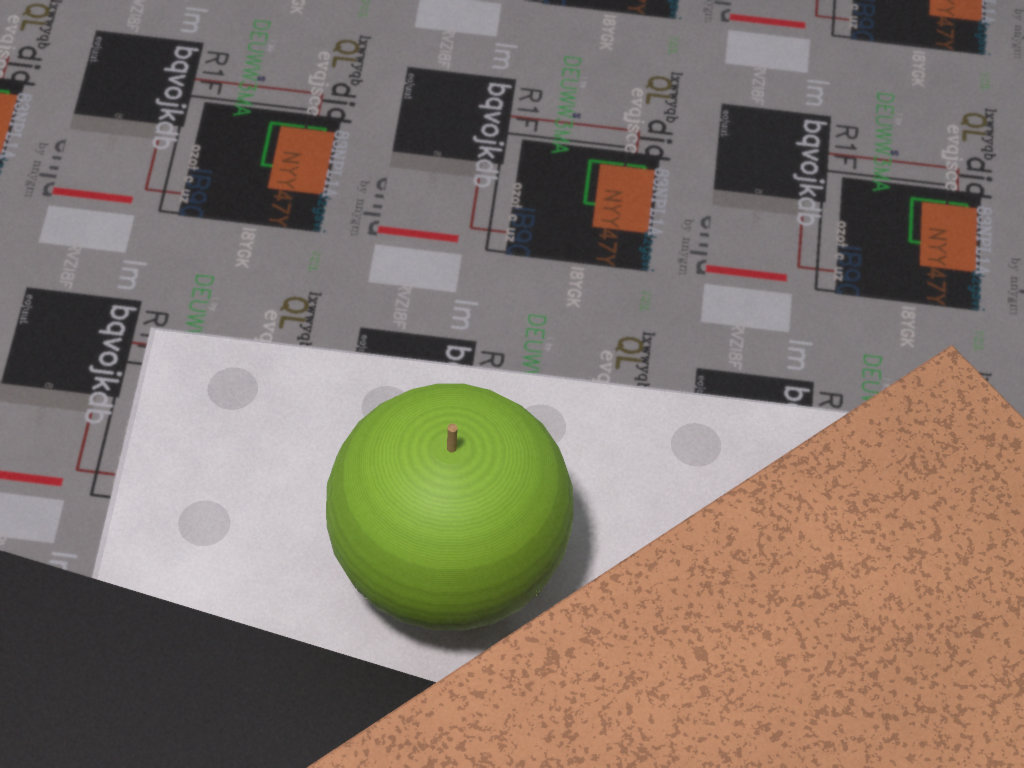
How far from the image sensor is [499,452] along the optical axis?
64.4 cm

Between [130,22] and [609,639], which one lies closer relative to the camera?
[609,639]

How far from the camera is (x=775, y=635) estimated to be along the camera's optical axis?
1.964ft

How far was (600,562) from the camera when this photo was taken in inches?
27.39

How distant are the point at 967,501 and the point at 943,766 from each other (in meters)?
0.072

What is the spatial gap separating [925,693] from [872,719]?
0.015 metres

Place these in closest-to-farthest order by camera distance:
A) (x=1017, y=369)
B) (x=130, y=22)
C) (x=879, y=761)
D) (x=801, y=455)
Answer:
(x=879, y=761) → (x=801, y=455) → (x=1017, y=369) → (x=130, y=22)

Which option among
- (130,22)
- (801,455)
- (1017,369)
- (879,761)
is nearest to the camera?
(879,761)

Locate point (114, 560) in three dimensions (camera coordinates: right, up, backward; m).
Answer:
(-0.109, -0.048, -0.690)

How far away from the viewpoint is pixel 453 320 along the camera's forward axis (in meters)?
1.467

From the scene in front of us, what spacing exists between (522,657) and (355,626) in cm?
10.0

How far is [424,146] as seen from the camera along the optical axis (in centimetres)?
153.4

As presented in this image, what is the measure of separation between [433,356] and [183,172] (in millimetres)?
200

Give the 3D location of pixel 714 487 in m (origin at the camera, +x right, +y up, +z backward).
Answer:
(0.057, -0.029, -0.710)

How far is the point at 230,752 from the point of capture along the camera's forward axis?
2.159 feet

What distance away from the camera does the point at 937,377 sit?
0.639 m

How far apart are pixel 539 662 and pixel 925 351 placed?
91.0 centimetres

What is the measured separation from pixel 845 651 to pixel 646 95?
994 mm

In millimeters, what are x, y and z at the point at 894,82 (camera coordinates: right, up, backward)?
(239, 189, -1574)

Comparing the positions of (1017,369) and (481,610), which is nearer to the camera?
(481,610)

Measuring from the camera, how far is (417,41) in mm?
1578

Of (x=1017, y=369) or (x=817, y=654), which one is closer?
(x=817, y=654)

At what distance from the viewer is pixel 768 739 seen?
0.584 meters
